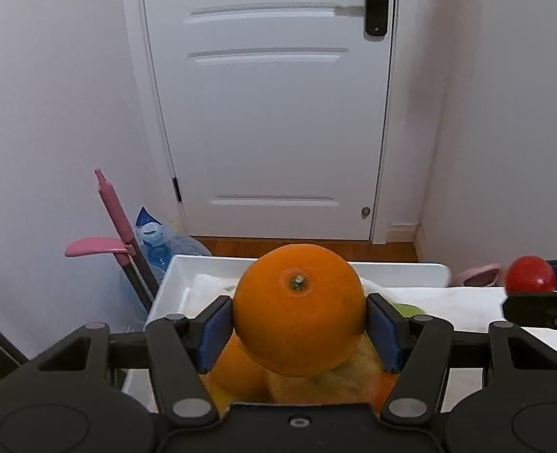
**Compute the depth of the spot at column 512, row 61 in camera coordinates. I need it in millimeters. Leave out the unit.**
608

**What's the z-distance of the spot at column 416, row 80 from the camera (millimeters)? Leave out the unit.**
1039

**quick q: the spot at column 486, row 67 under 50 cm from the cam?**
no

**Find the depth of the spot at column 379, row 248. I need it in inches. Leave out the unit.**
58.4

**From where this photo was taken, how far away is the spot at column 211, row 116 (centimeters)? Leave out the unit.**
119.9

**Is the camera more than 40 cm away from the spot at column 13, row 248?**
yes

